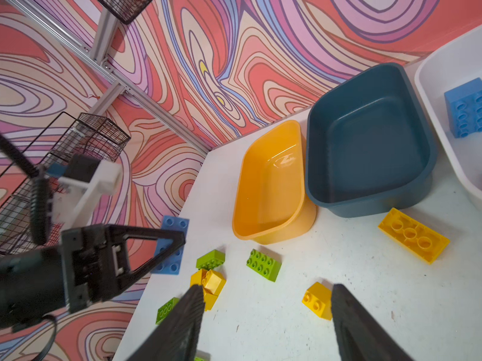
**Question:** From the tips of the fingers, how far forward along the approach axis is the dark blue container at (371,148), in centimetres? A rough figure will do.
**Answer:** ~27 centimetres

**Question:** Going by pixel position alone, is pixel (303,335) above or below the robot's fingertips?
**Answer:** below

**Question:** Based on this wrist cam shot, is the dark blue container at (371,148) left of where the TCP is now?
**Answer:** no

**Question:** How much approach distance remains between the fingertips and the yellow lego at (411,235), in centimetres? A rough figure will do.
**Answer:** ~12 centimetres

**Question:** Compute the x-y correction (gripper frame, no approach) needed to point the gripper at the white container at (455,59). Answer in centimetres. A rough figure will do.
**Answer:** right 27 centimetres and up 10 centimetres

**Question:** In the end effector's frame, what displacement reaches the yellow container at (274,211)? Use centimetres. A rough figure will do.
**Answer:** right 3 centimetres, down 16 centimetres and forward 29 centimetres

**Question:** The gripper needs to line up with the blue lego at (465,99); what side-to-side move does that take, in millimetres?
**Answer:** right 232 millimetres

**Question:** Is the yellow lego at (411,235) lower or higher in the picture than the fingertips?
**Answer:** higher

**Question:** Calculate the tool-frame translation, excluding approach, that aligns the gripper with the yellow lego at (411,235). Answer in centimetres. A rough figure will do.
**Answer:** right 17 centimetres and down 7 centimetres

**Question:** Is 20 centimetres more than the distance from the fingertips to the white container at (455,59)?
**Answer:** no

